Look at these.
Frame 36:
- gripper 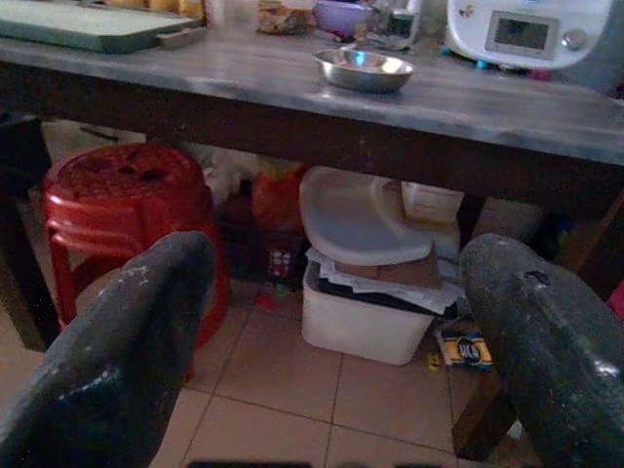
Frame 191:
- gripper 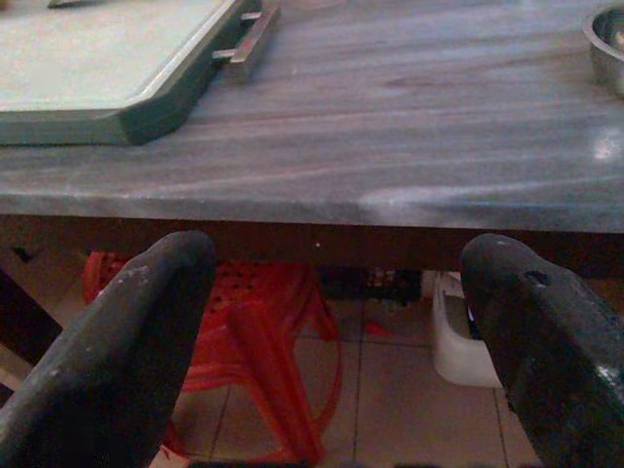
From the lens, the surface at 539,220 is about 178 mm away.
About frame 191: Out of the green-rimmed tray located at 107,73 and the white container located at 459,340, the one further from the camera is the white container.
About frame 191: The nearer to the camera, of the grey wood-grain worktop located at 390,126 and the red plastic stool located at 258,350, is the grey wood-grain worktop.
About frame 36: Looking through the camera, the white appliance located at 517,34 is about 748 mm away.
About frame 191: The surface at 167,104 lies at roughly 239 mm from the camera.
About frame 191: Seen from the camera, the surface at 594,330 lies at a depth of 62 mm.
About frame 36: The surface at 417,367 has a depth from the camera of 1013 mm.
